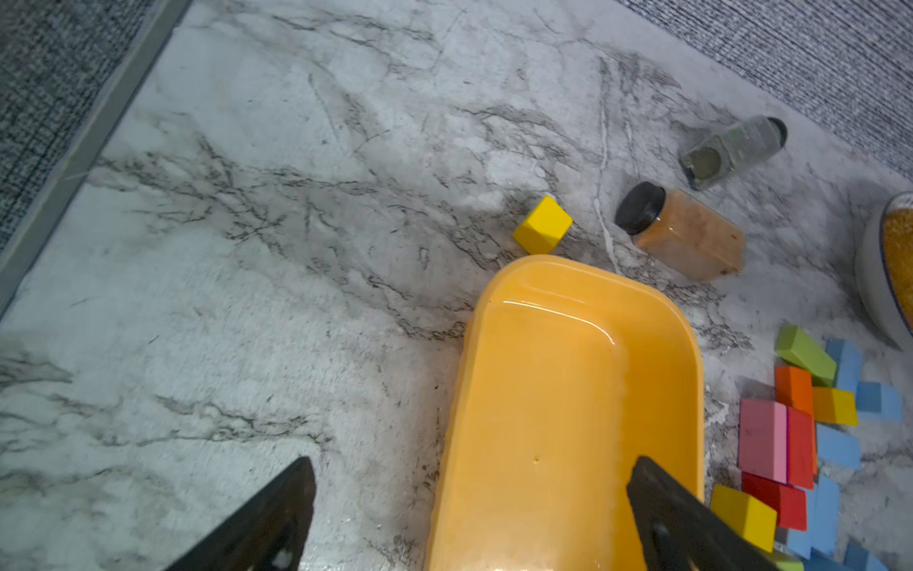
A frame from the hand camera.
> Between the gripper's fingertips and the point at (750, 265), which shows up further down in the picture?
The gripper's fingertips are further down in the picture.
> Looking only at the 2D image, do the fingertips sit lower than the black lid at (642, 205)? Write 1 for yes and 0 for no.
1.
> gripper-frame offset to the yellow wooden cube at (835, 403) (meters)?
The TCP reaches the yellow wooden cube at (835, 403) after a tool-frame translation of 0.340 m right, 0.130 m down and 0.155 m forward.
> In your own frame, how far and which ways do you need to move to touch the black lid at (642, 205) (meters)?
Travel 0.147 m right, 0.028 m up and 0.205 m forward.
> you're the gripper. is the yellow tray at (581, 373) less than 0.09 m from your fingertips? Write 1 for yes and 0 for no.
0
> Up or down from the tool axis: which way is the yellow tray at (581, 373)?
To aim directly at the yellow tray at (581, 373), the end effector must shift, in its own frame, down.
